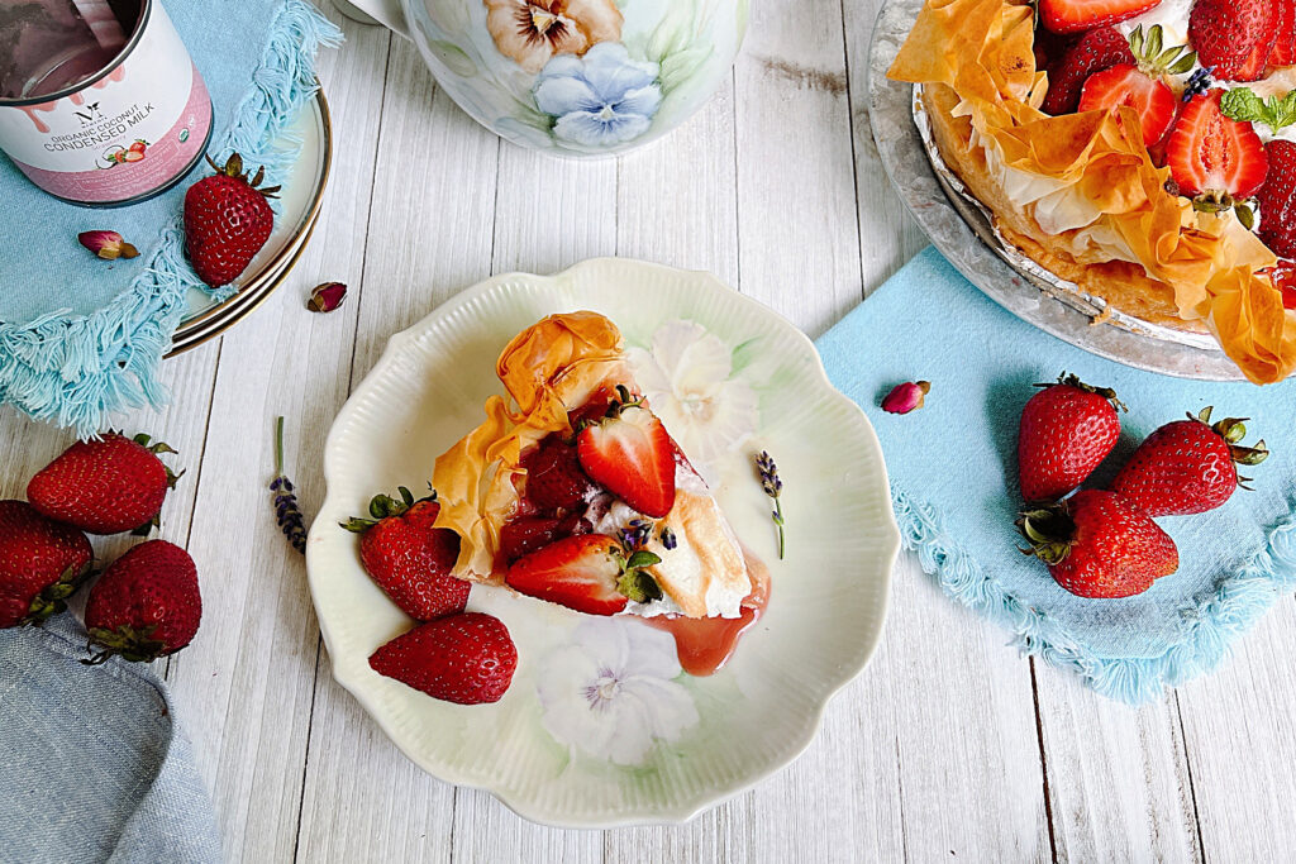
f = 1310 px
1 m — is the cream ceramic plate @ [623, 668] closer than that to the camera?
Yes.
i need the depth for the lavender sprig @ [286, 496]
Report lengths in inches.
From the lens, the lavender sprig @ [286, 496] is about 19.8 in away.
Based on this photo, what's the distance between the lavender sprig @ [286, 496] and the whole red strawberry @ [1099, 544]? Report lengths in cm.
Taking depth into account, the lavender sprig @ [286, 496] and the whole red strawberry @ [1099, 544] are 30.5 cm apart.
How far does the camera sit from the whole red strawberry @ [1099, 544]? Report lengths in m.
Looking through the camera, the whole red strawberry @ [1099, 544] is about 0.481 m away.
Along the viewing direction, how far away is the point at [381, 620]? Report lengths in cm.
From the lens, the point at [381, 620] is about 47.0 cm away.
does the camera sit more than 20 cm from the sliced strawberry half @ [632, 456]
Yes.
